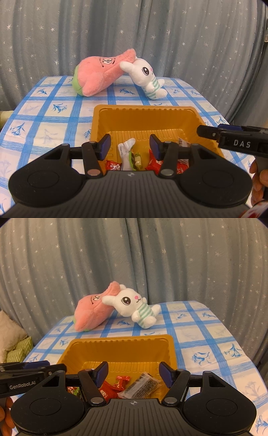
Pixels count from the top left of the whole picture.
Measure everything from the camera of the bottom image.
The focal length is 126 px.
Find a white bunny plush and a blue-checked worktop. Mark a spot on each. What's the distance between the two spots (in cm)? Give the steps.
White bunny plush: pixel (134, 307), depth ≈ 39.5 cm
Blue-checked worktop: pixel (201, 335), depth ≈ 35.5 cm
Gap across the image ≈ 22.9 cm
Depth gap = 39.5 − 35.5 = 4.0 cm
Total distance = √(gap across the image² + depth gap²) = √(22.9² + 4.0²) = 23.2 cm
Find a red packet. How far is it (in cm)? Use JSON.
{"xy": [106, 390], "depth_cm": 23.4}
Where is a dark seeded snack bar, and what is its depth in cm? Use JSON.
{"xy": [142, 385], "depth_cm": 22.5}
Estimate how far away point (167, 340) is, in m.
0.263
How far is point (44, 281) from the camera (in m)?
0.605
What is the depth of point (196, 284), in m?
0.585
